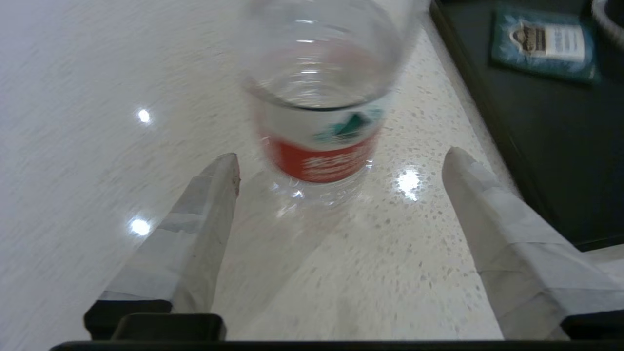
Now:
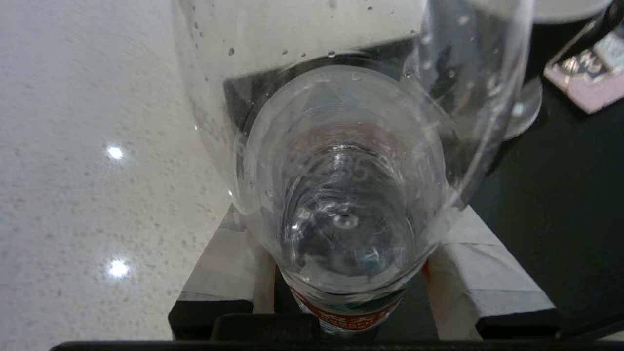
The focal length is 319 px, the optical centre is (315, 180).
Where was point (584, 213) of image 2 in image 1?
out of view
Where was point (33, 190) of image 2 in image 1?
[224, 69]
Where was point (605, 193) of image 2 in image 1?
out of view
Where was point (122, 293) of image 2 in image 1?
hidden
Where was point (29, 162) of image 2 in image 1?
[213, 47]
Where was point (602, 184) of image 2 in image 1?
out of view
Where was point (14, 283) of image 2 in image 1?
[227, 140]
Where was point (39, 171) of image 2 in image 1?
[225, 55]
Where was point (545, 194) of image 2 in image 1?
out of view
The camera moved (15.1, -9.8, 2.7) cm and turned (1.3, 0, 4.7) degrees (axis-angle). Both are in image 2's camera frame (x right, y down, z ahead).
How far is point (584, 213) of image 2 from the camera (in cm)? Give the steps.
In image 1: out of view, so can't triangulate
Depth by eye ≈ 23.4 cm
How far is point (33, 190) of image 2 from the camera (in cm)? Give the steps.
In image 1: (224, 69)
Lens distortion: small
Without the rotation = (224, 69) rotated by (-1.3, 0, -4.7) degrees = (216, 85)
Disparity in x = 216 - 33 = 183 px
Pixels from centre = 216 - 315 = -99 px
Depth = (focal length · move right - pixels from centre · move ahead) / disparity = (319 · 15.1 - (-99) · 2.7) / 183 = (4816.9 - (-267.3)) / 183 = 5084.2 / 183 = 27.8 cm
